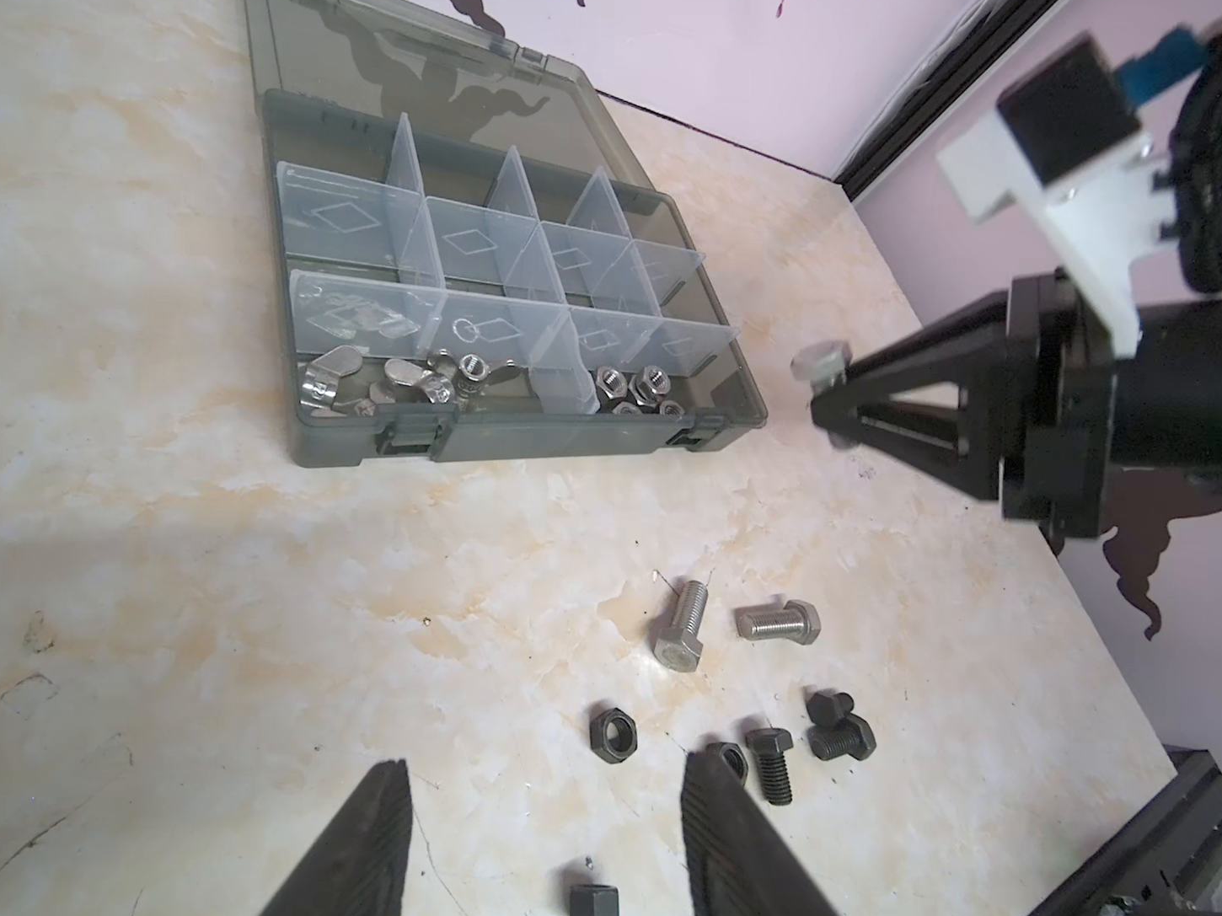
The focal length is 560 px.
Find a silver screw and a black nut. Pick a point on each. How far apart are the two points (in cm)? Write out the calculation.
Silver screw: at (677, 650), depth ~ 30.2 cm
Black nut: at (614, 737), depth ~ 28.4 cm
Gap across the image ~ 5.1 cm
Depth gap = 30.2 - 28.4 = 1.8 cm
Distance = sqrt(gap across the image**2 + depth gap**2) = sqrt(5.1**2 + 1.8**2) = 5.4 cm
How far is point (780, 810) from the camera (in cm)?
31.1
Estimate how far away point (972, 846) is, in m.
0.363
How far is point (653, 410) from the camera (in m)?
0.387
